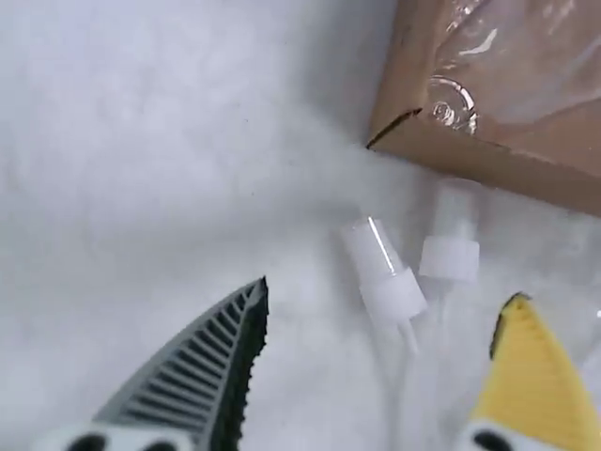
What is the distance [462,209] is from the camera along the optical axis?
0.642 feet

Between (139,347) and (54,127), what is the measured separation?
9.7 centimetres

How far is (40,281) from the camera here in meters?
0.168

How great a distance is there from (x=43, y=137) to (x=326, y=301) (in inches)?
5.34

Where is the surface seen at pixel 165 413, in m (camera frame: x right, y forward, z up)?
(-0.025, 0.079, -0.035)

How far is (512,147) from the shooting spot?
0.146 metres

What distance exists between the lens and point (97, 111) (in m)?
0.179

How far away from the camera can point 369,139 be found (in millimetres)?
186

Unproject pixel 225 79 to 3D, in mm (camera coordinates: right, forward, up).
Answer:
(-34, 188, 65)

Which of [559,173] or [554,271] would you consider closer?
[559,173]

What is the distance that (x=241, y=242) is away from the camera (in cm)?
18.1

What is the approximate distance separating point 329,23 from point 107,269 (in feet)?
0.483

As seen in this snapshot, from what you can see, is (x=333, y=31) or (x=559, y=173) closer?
(x=559, y=173)

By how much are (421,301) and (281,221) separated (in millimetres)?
69

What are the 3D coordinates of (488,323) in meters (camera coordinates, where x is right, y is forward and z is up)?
(0.085, 0.192, -0.044)

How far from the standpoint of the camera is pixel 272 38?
19.4 centimetres

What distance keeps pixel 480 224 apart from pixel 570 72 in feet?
0.308

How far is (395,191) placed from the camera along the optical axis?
19.3 centimetres

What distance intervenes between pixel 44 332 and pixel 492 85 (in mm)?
223

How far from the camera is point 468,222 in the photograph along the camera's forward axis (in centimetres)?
19.5
